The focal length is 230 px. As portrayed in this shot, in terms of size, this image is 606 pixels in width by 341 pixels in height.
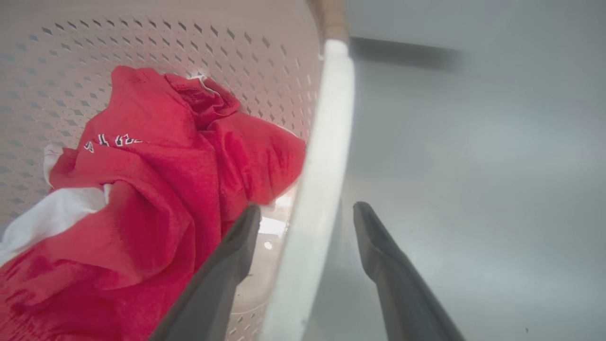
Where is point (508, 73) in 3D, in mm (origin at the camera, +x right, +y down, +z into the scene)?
(201, -113, 222)

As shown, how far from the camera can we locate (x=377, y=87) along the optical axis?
233 mm

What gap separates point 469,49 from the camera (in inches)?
9.01

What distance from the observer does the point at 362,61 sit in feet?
0.783

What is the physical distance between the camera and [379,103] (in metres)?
0.230

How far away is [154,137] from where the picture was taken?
0.453 ft

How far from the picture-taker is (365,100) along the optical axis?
233 millimetres

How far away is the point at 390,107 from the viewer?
8.97 inches

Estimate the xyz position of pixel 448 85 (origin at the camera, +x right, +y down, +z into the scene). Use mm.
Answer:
(142, -100, 225)

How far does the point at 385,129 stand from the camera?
22.5cm

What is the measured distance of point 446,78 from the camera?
0.744ft

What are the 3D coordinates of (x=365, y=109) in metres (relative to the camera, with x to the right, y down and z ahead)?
(0.062, -0.079, 0.231)
